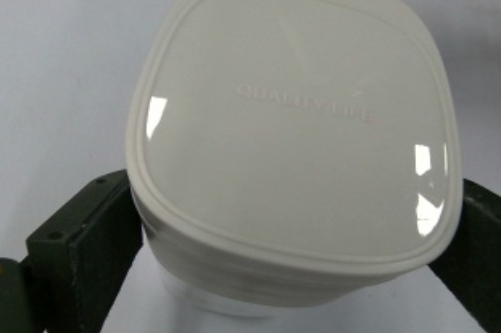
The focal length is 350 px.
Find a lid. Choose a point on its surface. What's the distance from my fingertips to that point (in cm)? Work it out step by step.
Where the fingertips would meet: pixel (272, 189), depth ≈ 11.2 cm
Lid: pixel (292, 139), depth ≈ 6.7 cm
Ahead = object depth - fingertip depth = 6.7 - 11.2 = -4.5 cm
Right of the fingertips ≈ 0.0 cm
Down from the fingertips ≈ -1.0 cm
Total distance = sqrt(ahead^2 + right^2 + down^2) = sqrt((-4.5)^2 + 0.0^2 + (-1.0)^2) = 4.6 cm
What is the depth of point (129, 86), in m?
0.213
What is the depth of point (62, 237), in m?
0.068
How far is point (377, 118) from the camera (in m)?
0.071
